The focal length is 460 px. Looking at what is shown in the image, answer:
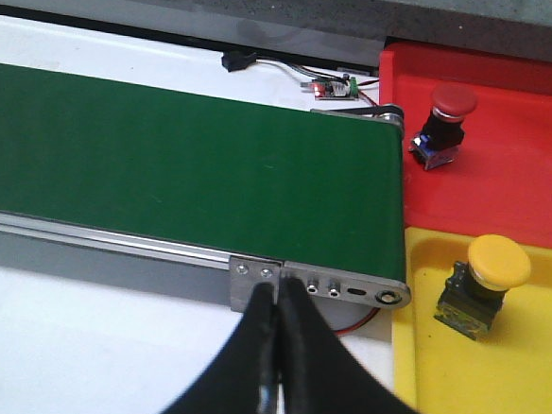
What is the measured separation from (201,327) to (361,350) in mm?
113

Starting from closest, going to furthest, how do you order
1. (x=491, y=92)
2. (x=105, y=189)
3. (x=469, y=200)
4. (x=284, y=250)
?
(x=284, y=250) → (x=105, y=189) → (x=469, y=200) → (x=491, y=92)

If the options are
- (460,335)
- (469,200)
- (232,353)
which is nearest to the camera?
(232,353)

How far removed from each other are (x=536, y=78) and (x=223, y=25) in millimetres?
351

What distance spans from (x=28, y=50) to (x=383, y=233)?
46.3 cm

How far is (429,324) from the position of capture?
0.34 metres

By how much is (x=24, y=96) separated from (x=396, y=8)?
358 mm

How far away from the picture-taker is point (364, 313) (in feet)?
1.12

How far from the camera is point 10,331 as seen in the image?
322mm

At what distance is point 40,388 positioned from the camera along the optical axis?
30.1cm

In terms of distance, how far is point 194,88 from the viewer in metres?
0.51

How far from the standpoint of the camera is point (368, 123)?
37.8cm

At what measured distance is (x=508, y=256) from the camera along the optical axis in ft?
0.96

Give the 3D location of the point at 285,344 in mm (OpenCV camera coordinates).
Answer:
(2, 25, 87)

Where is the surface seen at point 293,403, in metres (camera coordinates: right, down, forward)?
(0.003, 0.029, 0.071)

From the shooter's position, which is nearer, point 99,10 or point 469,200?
point 469,200

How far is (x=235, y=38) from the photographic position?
54.6cm

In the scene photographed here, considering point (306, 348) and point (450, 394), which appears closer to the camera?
point (306, 348)

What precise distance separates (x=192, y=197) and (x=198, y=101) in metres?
0.10

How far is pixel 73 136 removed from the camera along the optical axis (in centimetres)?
34.6

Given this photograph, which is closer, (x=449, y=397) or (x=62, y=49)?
(x=449, y=397)

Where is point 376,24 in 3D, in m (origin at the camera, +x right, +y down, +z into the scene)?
(0.106, -0.193, 0.487)

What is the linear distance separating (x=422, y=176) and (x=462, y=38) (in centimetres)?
16.4
